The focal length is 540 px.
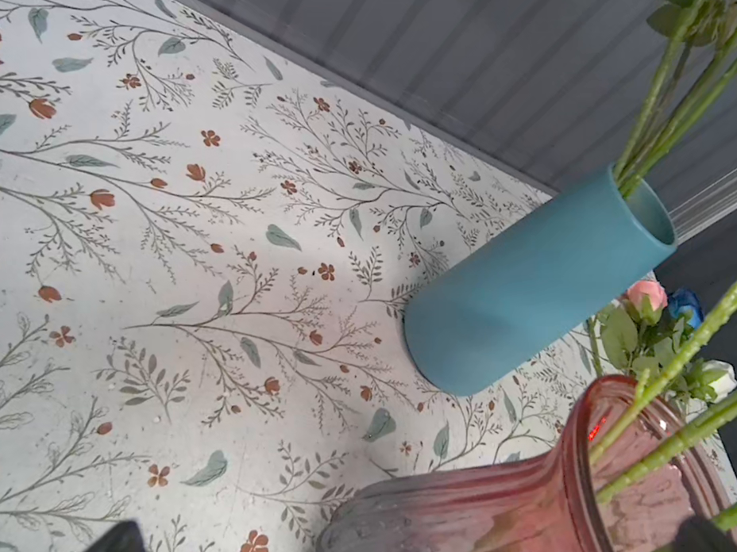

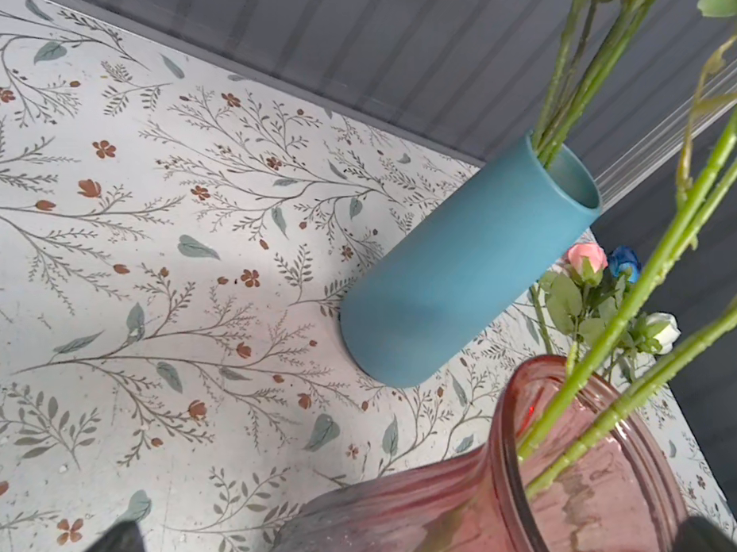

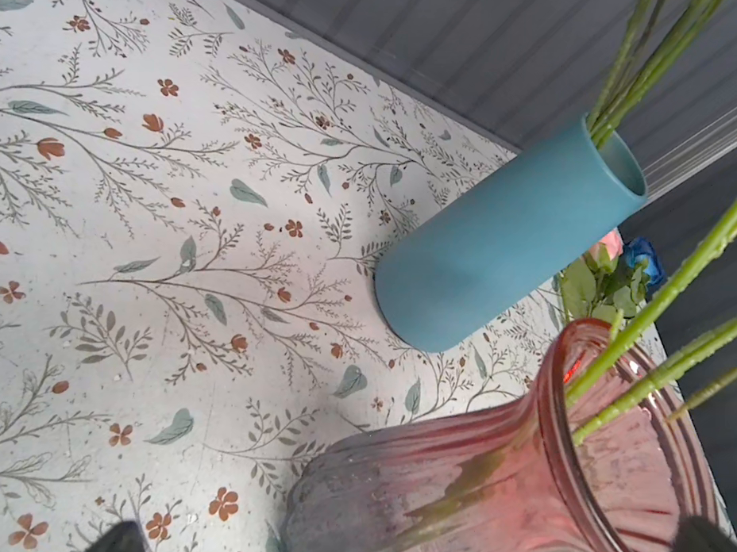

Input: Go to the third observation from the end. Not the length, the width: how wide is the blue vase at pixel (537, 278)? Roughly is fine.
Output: That'd be about 8 cm.
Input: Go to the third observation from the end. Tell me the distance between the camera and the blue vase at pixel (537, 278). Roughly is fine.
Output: I'd say 37 cm.
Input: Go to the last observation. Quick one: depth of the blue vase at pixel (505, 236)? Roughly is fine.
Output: Around 37 cm.
